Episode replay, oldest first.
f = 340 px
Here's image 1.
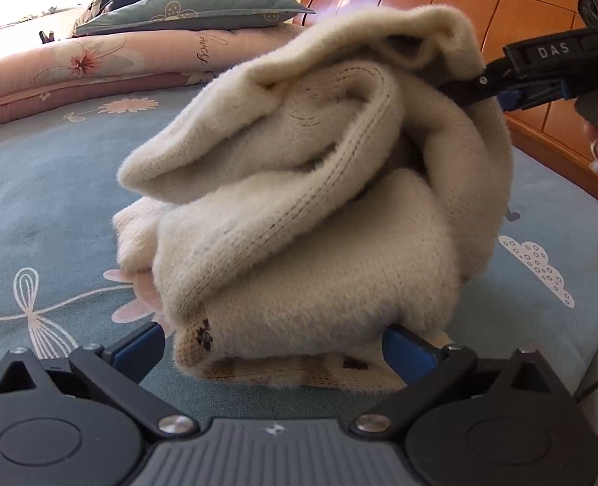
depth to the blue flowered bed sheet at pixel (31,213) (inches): 11.7
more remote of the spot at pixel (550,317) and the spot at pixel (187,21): spot at pixel (187,21)
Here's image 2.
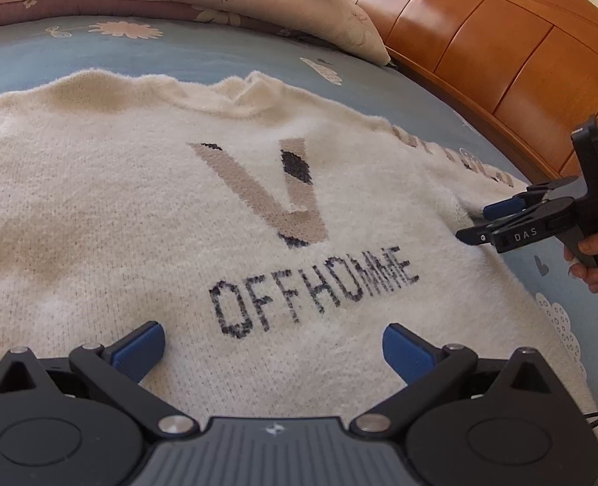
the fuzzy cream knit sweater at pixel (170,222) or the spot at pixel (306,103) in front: fuzzy cream knit sweater at pixel (170,222)
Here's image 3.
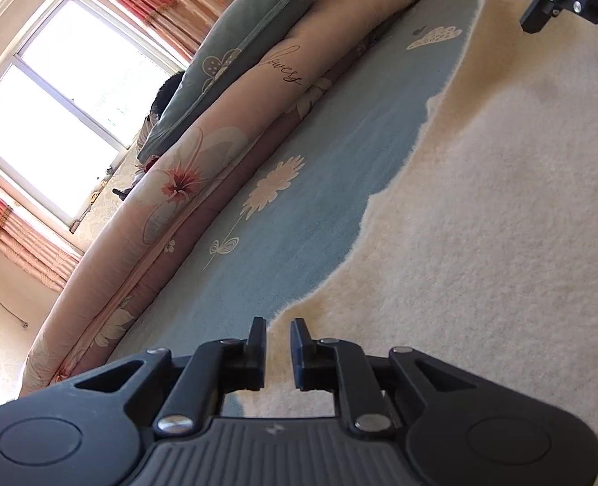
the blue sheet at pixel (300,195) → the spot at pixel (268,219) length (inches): 2.5
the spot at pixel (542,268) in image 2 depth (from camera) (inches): 15.1
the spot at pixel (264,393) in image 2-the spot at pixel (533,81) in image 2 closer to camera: spot at pixel (264,393) in image 2
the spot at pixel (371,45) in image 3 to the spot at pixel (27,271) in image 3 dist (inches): 97.7
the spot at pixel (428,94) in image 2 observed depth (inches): 35.5
